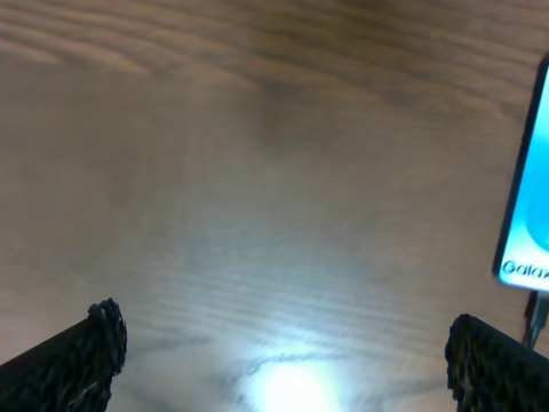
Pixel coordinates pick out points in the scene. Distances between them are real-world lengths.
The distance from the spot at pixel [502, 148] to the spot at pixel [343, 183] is 112 millimetres.
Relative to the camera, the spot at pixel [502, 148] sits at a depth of 248 millimetres.
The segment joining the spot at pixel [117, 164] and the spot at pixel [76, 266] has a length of 80 millimetres.
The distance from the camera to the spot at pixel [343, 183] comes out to 256 millimetres.
